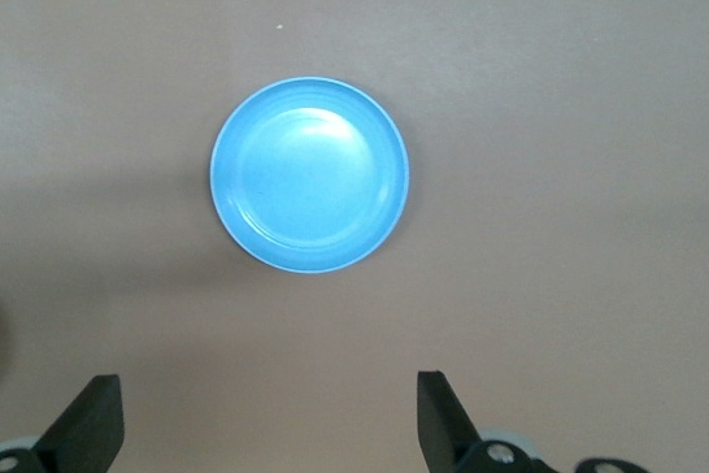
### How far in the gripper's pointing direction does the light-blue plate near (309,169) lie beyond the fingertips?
Estimated 362 millimeters.

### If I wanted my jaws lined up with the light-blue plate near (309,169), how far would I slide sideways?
For the light-blue plate near (309,169): 21 millimeters to the right.

